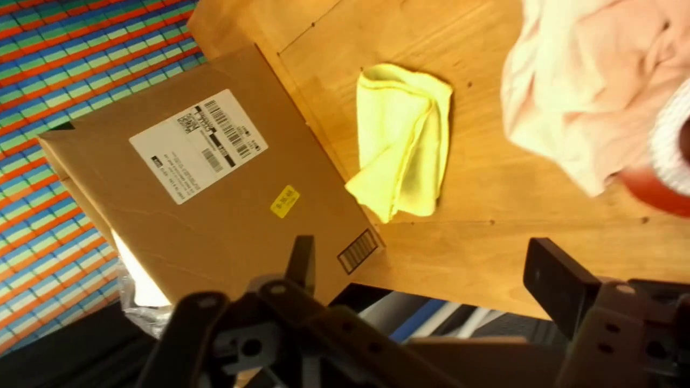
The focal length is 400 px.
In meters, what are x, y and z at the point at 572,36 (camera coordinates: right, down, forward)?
(0.150, -0.107, 0.264)

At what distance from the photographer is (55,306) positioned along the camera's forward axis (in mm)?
818

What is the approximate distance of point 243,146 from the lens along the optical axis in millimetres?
566

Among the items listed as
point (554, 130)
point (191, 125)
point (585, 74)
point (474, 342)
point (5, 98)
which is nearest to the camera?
point (474, 342)

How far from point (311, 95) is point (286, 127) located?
66 mm

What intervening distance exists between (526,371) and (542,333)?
1.12 meters

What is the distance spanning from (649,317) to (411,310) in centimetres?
139.9

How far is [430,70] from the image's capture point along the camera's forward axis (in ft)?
1.38

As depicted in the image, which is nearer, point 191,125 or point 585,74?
point 585,74

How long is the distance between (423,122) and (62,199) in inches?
30.99

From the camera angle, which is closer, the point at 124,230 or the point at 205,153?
the point at 124,230

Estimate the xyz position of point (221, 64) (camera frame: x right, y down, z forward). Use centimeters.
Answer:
(-18.1, -19.1, 57.3)

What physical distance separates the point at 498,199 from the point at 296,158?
303 mm

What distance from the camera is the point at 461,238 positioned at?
1.750 ft

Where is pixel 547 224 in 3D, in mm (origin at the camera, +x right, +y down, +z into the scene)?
(216, 30, 424)

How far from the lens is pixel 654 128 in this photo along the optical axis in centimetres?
22.0

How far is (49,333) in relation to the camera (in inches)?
29.69

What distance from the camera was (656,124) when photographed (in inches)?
8.58

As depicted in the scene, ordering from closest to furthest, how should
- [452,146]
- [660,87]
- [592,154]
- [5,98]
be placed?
[660,87]
[592,154]
[452,146]
[5,98]

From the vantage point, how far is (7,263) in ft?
2.54

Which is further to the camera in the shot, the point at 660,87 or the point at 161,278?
the point at 161,278

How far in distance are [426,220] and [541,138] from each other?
9.22 inches

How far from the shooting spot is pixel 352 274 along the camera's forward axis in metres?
0.63
